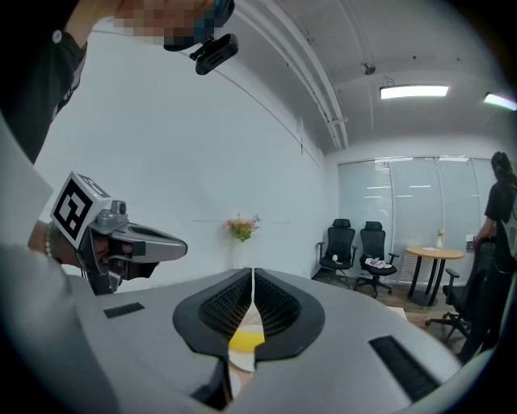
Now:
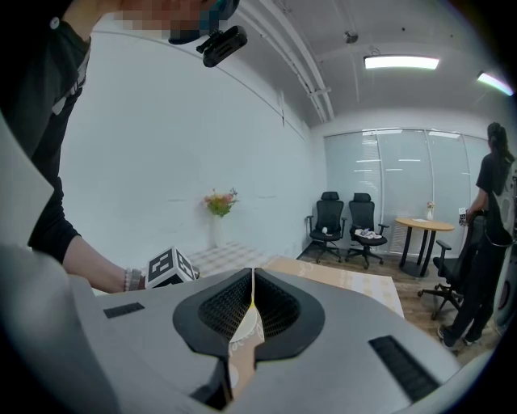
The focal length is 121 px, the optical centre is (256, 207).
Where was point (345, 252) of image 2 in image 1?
[354, 281]
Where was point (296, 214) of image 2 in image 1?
[308, 241]
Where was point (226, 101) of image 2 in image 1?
[253, 127]
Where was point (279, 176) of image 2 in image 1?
[296, 203]
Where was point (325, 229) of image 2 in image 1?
[335, 256]
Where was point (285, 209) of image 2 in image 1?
[298, 235]
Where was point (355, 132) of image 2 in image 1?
[369, 160]
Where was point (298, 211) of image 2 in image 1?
[310, 238]
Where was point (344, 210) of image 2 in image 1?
[355, 238]
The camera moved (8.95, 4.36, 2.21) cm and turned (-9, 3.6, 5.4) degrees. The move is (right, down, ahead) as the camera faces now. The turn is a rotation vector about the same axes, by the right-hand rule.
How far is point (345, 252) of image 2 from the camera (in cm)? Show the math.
Match in image 1: (354, 281)
Lens distortion: too large to triangulate
Estimated depth ~ 184.3 cm
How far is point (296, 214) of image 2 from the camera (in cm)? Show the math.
Match in image 1: (308, 241)
Lens distortion: small
With the camera's turn undone = (308, 241) rotated by (9, -3.6, -5.4) degrees = (300, 216)
Disparity in x = 300 - 296 = 4 px, too small to triangulate
Estimated depth ~ 169.6 cm
